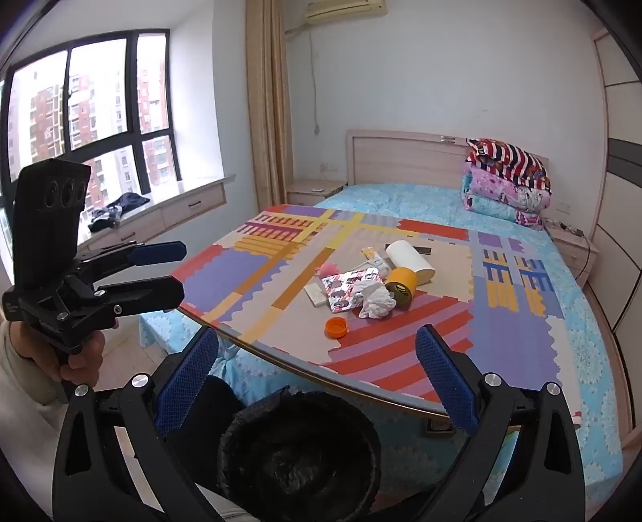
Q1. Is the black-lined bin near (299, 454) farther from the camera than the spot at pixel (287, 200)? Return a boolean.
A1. false

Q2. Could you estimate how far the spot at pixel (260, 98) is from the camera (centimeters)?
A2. about 160.9 cm

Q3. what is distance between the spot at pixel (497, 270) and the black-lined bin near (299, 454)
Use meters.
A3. about 0.539 m

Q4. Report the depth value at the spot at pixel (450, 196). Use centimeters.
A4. about 166.2 cm

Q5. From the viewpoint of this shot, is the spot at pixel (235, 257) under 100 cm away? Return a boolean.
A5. true

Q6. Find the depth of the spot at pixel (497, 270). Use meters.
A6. about 0.398 m

